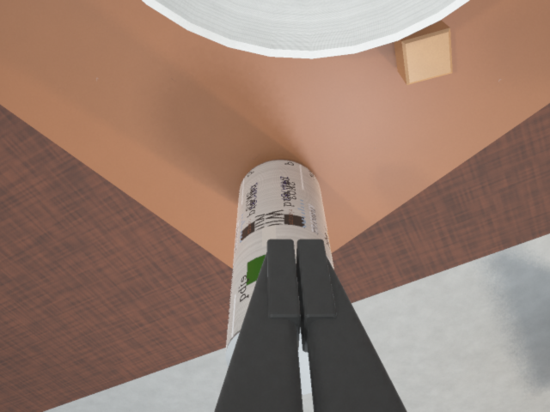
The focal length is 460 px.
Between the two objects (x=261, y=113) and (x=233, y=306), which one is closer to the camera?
(x=233, y=306)

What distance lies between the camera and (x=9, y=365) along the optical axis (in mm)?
413

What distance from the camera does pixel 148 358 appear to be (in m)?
0.409

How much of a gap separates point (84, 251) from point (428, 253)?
251 mm

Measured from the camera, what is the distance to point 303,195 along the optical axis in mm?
261

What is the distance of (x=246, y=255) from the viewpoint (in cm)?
22.7

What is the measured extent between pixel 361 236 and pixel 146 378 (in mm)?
1582

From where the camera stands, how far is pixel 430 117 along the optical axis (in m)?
0.277

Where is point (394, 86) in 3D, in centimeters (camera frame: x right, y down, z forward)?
(6.8, -6.8, 26.6)

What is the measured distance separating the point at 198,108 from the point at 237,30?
92 mm

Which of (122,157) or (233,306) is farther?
(122,157)

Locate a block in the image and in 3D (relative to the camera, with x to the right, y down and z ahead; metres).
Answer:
(424,53), at (0.074, -0.076, 0.232)

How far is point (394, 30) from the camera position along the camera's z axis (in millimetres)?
180

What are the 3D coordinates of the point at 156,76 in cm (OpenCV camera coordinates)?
(-6.7, -7.3, 26.0)

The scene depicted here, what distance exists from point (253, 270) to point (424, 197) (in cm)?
15.1

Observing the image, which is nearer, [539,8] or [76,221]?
[539,8]

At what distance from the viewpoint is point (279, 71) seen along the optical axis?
0.259 meters

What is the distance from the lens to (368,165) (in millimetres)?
296
